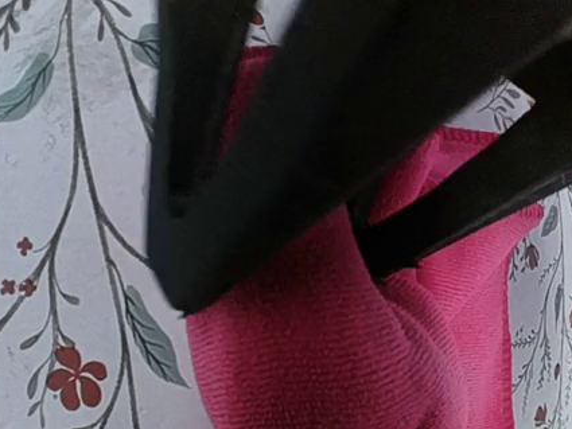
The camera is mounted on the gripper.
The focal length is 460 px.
How far does the camera sit from the towel at (479, 328)? Reply in plain English.
Roughly 5.7in.
From this vantage point, how far off is the point at (93, 227)? Reply in plain English.
The point at (93, 227) sits about 4.2in away.
I'd like the distance from the camera to the point at (190, 379). Reply in plain English.
4.4in or so.
Under 3in from the camera, the point at (120, 332)? Return a boolean.
False
Let me check the distance from the towel at (479, 328) to the point at (27, 217). Reply in plain English.
My estimate is 5.6in.
Please tell me the depth of the point at (436, 332) as seen from the camera. Reply in plain English.
Maybe 3.5in.
